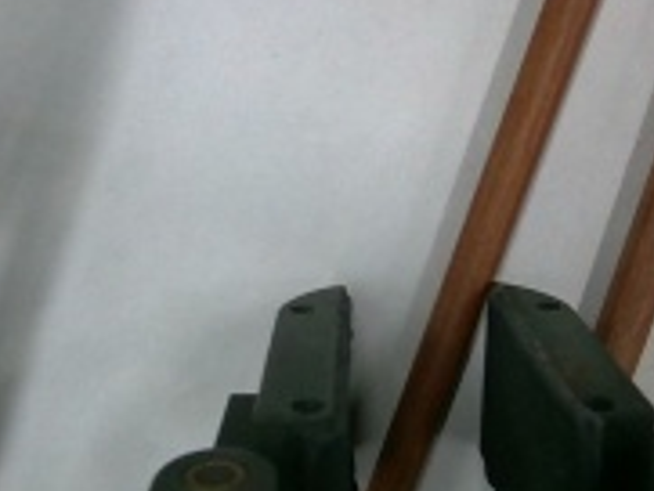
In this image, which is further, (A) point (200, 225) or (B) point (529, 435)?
(A) point (200, 225)

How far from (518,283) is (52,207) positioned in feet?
0.221

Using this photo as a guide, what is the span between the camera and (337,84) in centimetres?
11.3

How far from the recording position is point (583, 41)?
0.112 meters

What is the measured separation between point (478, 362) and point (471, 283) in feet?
0.038

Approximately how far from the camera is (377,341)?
4.37 inches

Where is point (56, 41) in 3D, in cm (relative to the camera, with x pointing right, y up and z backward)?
(-3.9, 2.9, -11.5)

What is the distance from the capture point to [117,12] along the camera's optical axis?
0.115 metres

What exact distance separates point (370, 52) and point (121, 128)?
37 millimetres

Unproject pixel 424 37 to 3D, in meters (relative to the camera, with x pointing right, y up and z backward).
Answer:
(0.014, 0.029, -0.113)

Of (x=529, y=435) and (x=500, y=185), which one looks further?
(x=500, y=185)

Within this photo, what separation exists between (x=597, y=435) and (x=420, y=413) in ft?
0.146

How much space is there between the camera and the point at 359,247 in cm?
11.2

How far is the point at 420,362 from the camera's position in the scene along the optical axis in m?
0.110

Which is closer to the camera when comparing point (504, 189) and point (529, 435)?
point (529, 435)

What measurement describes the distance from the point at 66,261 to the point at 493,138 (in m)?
0.063

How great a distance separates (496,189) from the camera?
0.111m

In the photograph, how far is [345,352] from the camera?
0.084 metres

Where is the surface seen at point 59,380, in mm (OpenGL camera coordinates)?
(-38, -19, -112)

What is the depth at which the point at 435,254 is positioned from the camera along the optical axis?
11.1 centimetres
